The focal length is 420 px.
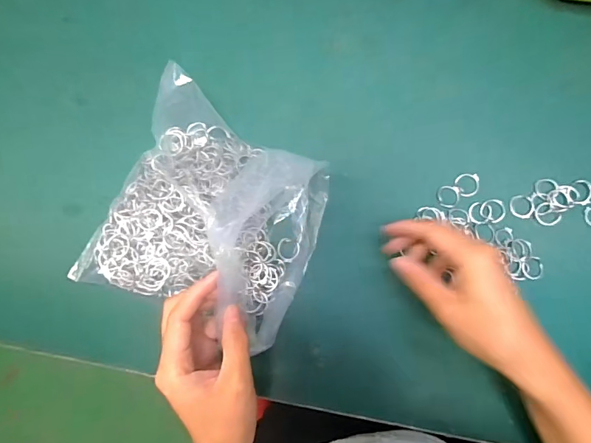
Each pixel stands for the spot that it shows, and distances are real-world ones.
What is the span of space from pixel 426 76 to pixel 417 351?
0.264m

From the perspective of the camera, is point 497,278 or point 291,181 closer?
point 497,278

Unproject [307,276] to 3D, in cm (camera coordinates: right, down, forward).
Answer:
(1.1, 5.2, 39.0)

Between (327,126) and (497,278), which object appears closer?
(497,278)

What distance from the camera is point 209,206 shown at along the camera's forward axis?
1.228 ft

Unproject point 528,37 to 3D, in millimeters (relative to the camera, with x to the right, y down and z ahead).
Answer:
(240, -189, 424)

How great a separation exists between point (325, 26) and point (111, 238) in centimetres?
29.5

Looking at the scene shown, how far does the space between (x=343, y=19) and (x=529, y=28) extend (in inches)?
7.57

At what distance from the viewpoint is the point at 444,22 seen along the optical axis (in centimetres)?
42.1

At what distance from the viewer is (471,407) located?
35.7 centimetres

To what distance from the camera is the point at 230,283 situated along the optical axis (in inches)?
14.33

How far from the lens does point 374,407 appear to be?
369 millimetres

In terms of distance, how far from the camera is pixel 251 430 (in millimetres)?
283

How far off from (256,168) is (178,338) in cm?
17.2

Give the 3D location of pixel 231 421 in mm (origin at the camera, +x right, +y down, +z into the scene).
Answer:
(-41, 129, 271)

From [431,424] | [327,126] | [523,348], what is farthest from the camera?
[327,126]

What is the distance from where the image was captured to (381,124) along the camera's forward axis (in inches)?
15.98

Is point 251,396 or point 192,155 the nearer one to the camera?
point 251,396

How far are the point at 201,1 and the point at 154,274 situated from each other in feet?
0.952

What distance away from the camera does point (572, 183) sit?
1.276 ft

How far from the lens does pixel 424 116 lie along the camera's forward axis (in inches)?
15.88

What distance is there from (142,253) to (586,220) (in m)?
0.407

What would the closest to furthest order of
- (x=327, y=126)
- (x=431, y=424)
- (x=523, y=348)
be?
(x=523, y=348) → (x=431, y=424) → (x=327, y=126)
